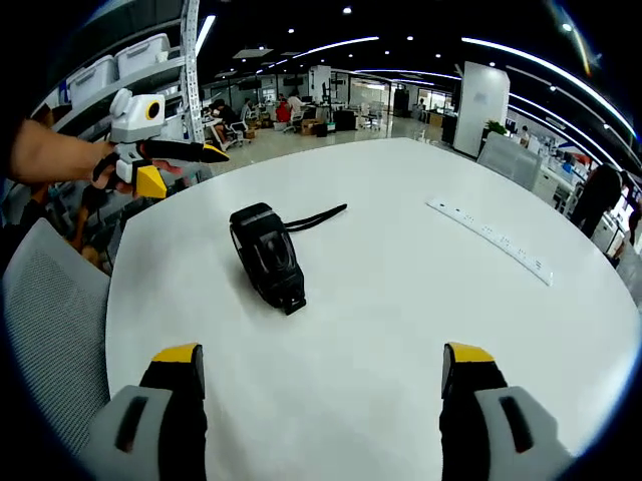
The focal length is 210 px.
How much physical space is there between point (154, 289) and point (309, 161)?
19.15 inches

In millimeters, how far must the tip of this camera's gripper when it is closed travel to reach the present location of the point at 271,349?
74

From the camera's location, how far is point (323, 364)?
0.16 metres

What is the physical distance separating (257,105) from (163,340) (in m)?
6.25

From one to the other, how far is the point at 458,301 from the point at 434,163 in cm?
55.5

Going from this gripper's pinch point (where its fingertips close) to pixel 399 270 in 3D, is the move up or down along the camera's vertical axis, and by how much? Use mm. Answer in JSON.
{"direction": "up", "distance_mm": 36}

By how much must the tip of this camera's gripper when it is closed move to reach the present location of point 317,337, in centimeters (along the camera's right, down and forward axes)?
(-1.0, 1.9, 5.6)

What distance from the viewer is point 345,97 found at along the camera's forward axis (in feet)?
15.62

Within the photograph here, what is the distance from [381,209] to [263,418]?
334 millimetres

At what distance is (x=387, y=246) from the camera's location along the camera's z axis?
27.7 centimetres

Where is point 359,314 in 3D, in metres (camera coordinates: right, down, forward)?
(0.035, 0.064, 0.199)

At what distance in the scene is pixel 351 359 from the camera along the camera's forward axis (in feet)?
0.54

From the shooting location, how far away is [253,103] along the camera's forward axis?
4.61 m

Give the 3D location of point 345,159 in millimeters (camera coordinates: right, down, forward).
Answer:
(62, -254, 567)

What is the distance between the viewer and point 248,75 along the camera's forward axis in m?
4.23

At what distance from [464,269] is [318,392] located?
0.23 meters

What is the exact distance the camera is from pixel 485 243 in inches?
10.97

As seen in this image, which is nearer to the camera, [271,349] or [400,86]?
[271,349]

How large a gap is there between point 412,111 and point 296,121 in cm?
355.1

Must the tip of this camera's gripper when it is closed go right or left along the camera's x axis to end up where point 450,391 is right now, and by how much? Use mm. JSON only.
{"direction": "right", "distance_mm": 50}

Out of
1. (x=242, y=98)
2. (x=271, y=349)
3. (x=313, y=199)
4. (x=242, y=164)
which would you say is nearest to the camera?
(x=271, y=349)

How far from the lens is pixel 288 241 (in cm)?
19.1

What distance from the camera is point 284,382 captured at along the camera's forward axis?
0.486 feet

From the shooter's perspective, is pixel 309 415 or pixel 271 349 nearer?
pixel 309 415

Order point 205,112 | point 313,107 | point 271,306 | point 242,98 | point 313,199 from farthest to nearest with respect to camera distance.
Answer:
point 242,98
point 313,107
point 205,112
point 313,199
point 271,306

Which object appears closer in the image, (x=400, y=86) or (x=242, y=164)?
(x=242, y=164)

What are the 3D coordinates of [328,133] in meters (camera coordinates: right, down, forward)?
(0.102, -2.451, 4.057)
